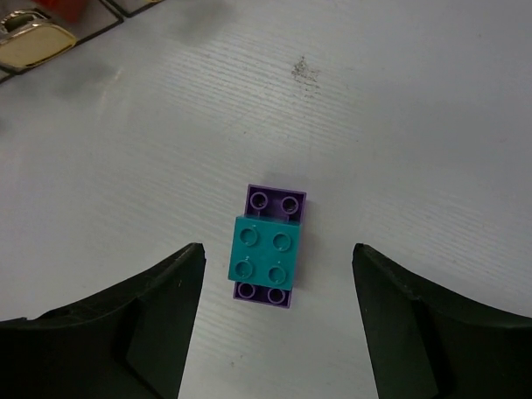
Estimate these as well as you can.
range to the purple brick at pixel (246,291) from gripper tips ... 0.048 m
